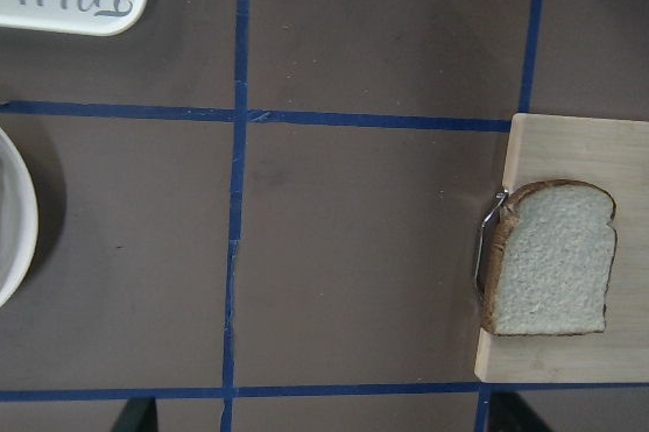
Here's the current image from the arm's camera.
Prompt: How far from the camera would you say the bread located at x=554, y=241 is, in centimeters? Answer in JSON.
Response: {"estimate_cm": 45.0}

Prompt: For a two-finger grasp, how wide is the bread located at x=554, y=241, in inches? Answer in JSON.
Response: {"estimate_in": 4.2}

